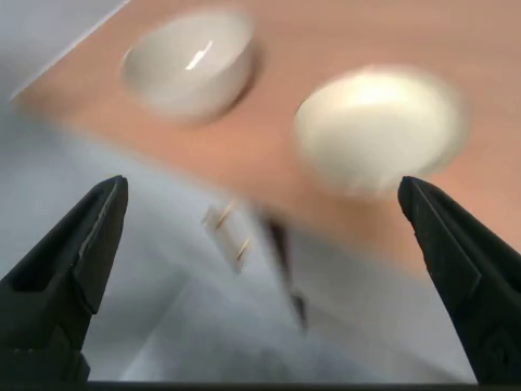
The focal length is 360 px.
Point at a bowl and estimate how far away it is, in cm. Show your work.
Position in the image: (382, 121)
Opposite edges: (302, 160), (458, 93)
Size in pixels = √((458 − 302)² + (160 − 93)²) = 170 px
Actual size ≈ 14.8 cm
Depth = focal length × actual size ÷ size in pixels = 360 × 14.8 ÷ 170 = 31.3 cm
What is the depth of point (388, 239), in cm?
23.3
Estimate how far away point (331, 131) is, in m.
0.314
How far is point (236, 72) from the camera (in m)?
0.332
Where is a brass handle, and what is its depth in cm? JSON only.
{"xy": [215, 218], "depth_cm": 45.4}
